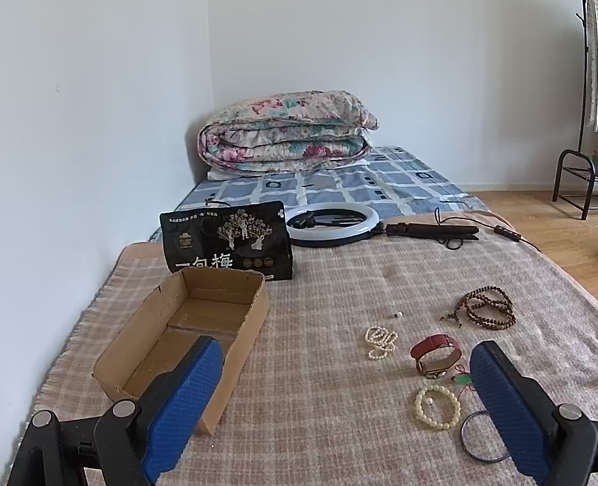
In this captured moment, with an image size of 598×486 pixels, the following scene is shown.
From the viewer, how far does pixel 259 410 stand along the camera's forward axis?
1.156 ft

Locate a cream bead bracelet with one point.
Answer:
(438, 408)

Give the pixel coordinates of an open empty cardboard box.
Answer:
(187,336)

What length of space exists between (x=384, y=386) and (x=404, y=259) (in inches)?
12.52

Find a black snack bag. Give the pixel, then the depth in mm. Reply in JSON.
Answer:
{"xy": [228, 240], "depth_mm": 583}

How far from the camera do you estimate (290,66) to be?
159.8cm

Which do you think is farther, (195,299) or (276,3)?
(276,3)

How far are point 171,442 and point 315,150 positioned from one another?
4.387ft

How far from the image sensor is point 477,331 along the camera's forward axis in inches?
16.39

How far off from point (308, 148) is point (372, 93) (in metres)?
0.663

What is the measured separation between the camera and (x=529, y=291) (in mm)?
470

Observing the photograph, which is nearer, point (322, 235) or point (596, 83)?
point (322, 235)

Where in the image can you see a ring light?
(332, 227)

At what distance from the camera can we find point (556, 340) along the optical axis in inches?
14.12

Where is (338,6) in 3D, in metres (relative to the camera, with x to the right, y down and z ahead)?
(0.166, -1.294, 1.441)

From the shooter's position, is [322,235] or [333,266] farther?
[322,235]

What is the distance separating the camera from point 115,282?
63.9 cm

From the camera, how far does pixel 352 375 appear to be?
38.4 cm

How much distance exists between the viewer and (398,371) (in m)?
0.380

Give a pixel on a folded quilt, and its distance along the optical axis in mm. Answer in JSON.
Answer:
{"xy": [283, 136], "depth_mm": 1305}

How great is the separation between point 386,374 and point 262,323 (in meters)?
0.208

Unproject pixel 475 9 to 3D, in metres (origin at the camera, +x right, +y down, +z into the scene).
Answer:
(0.998, -1.432, 1.382)
